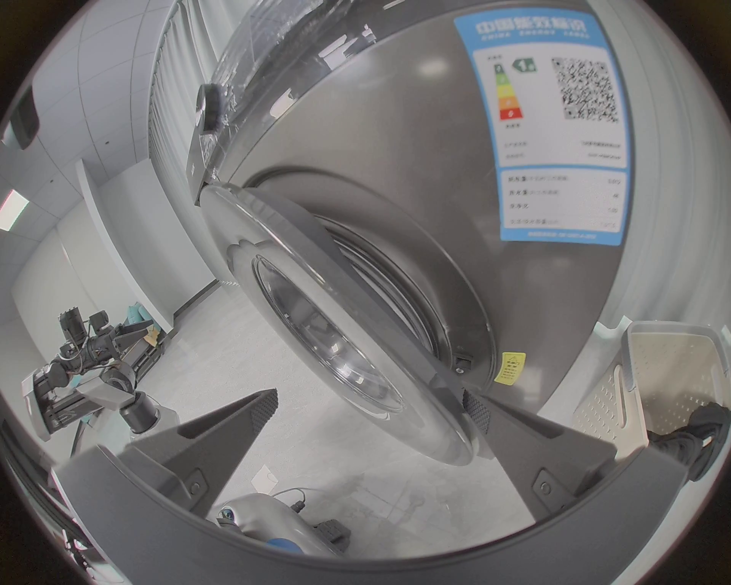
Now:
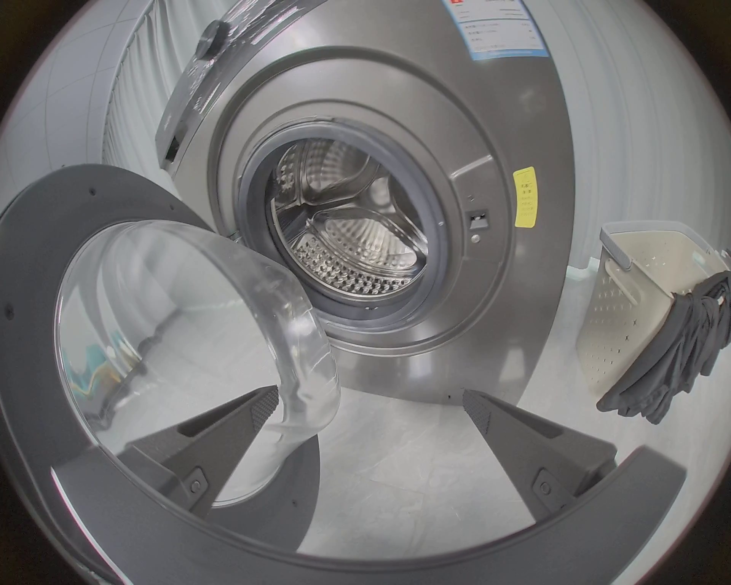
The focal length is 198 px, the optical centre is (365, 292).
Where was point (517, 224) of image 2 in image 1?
[497, 380]
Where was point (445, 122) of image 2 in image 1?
[447, 291]
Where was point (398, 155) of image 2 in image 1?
[399, 298]
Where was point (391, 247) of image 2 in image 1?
hidden
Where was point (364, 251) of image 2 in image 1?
hidden
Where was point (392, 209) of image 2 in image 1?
hidden
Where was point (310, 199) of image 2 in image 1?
hidden
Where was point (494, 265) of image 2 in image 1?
[473, 389]
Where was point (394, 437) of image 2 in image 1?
[383, 454]
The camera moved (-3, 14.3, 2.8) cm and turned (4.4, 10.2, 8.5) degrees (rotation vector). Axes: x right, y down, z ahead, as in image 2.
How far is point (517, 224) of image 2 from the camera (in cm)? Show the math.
In image 1: (497, 380)
Lens distortion: too large to triangulate
Estimated depth: about 15.1 cm
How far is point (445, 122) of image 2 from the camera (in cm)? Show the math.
In image 1: (447, 291)
Lens distortion: too large to triangulate
Estimated depth: about 12.5 cm
